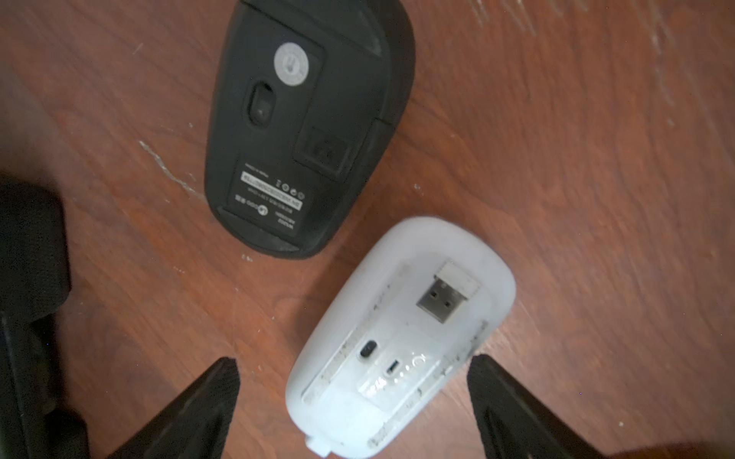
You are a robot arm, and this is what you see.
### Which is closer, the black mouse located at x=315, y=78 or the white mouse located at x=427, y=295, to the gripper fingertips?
the white mouse

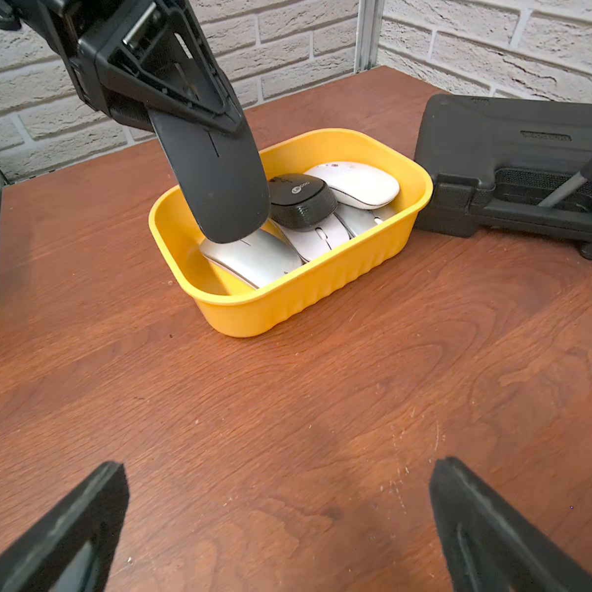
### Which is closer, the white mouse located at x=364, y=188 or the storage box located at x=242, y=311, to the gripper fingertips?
the storage box

